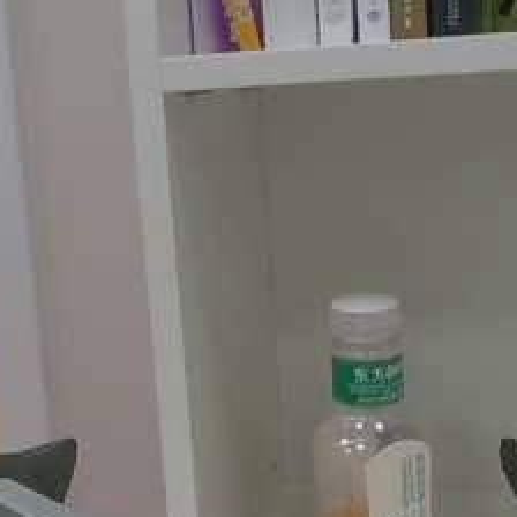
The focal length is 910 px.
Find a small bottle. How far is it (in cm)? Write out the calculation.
Pixel: (365, 421)
Opposite edges: (328, 415), (400, 415)
Span in the image = 400 − 328 = 72 px
True span ≈ 4.1 cm
Depth = focal length × true span ÷ span in the image = 910 × 4.1 ÷ 72 = 51.8 cm
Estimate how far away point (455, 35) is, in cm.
45.0
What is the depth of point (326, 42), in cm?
50.9
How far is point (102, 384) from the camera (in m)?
0.802
